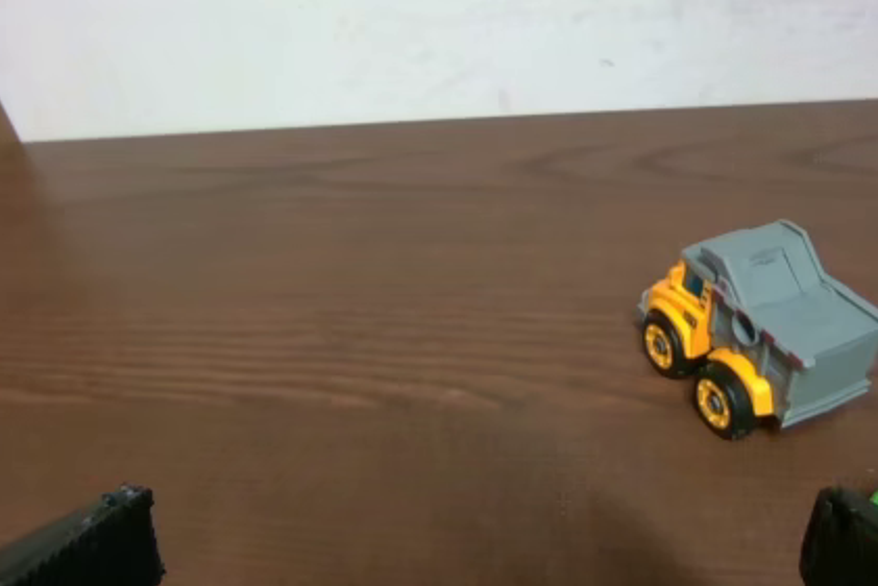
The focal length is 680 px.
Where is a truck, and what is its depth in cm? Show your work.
Location: (760, 328)
Edges: (682, 255), (835, 405)
Size in the image = √((835 - 682)² + (405 - 255)²) = 214 px
Physical size ≈ 8.8 cm
Distance from the camera = focal length × physical size / size in the image = 680 × 8.8 / 214 = 28.0 cm
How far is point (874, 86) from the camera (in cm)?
55.4
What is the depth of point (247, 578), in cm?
26.6
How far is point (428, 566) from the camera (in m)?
0.264
